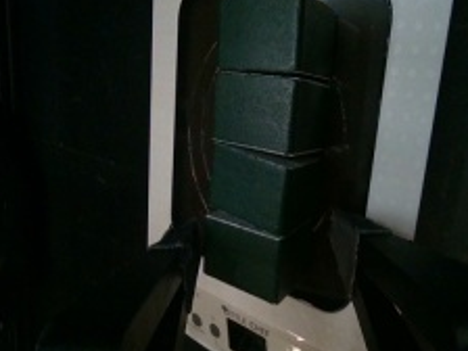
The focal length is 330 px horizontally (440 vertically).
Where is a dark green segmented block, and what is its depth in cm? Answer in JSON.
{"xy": [276, 30], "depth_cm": 12.3}
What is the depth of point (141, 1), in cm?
23.9
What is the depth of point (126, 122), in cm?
26.1
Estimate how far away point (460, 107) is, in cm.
14.1
